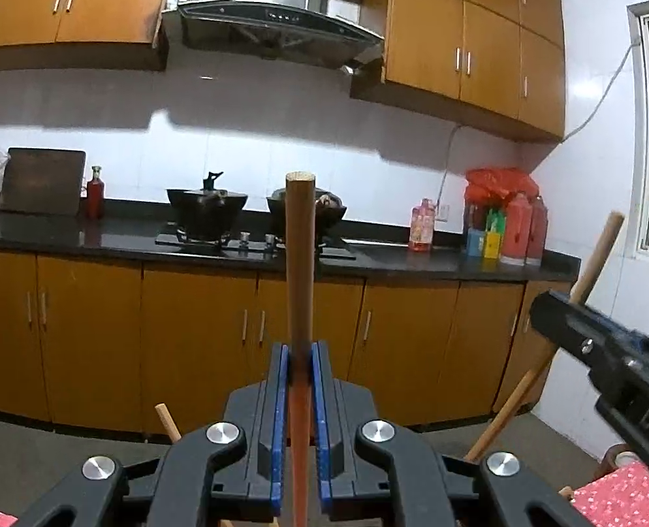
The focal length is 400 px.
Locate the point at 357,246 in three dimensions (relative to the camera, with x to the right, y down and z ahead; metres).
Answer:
(0.149, -0.077, 1.821)

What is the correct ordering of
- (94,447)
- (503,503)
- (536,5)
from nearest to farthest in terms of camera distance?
(503,503) → (94,447) → (536,5)

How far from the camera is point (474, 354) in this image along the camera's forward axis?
166.7 cm

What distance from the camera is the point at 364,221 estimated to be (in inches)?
78.50

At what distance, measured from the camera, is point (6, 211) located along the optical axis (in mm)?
1404

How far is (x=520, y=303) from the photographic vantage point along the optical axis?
1690 mm

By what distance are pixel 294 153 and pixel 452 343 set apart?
3.631 feet

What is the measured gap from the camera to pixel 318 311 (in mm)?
1405

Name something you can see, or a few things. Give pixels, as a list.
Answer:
- chopstick [300, 285]

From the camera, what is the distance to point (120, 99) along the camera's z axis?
155.1 cm

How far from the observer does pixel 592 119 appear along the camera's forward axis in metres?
1.655

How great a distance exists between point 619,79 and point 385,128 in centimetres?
129.0

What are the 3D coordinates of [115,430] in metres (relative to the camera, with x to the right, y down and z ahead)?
(-0.777, 0.641, 1.283)

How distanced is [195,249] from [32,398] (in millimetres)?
873

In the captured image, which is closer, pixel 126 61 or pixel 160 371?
pixel 160 371

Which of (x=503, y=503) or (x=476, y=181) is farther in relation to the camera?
(x=476, y=181)

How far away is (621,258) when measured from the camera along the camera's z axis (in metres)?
1.520

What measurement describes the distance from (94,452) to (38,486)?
28.8 centimetres
